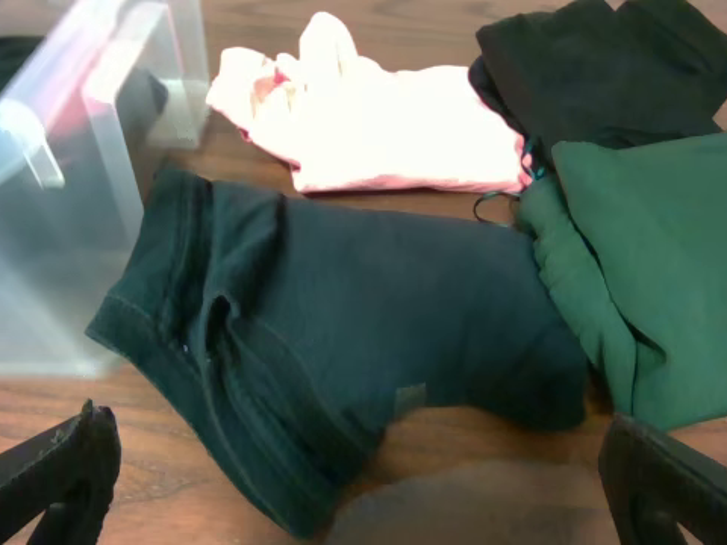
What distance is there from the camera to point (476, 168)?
28.3 centimetres

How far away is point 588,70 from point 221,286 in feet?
0.857

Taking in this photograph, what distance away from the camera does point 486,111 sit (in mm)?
297

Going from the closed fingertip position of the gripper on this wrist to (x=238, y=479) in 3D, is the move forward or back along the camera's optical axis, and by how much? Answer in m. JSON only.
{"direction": "forward", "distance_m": 0.084}

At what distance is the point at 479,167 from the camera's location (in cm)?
28.3

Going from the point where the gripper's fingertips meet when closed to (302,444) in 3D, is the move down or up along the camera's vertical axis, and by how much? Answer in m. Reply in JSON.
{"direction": "down", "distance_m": 0.030}

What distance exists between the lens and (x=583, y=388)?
207 millimetres

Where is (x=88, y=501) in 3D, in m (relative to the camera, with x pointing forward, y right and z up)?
(0.086, -0.049, -0.041)

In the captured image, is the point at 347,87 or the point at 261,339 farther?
the point at 347,87

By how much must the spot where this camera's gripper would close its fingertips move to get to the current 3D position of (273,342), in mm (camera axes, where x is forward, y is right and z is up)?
(101, -35, 6)

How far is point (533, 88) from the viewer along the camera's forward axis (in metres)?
0.291

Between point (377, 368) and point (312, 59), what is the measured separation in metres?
0.191

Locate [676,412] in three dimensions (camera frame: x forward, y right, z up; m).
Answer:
(0.180, 0.115, -0.051)

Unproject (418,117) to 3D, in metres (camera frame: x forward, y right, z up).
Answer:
(0.289, 0.032, 0.091)

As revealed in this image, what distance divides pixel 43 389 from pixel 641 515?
23.8 centimetres

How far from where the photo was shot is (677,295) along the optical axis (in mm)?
186

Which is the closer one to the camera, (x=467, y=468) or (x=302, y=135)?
(x=467, y=468)

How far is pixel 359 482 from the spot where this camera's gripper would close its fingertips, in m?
0.119

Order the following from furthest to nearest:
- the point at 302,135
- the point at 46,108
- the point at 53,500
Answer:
1. the point at 302,135
2. the point at 46,108
3. the point at 53,500

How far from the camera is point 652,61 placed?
1.043 feet

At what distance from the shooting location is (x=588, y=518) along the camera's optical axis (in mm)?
196

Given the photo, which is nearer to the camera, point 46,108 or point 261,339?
point 46,108

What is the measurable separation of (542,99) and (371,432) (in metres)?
0.215

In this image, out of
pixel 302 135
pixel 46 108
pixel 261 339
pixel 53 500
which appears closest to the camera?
pixel 53 500

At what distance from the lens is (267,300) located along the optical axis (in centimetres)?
20.4

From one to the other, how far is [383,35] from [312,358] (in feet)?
1.122

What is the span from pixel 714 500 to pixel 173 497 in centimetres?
18.9
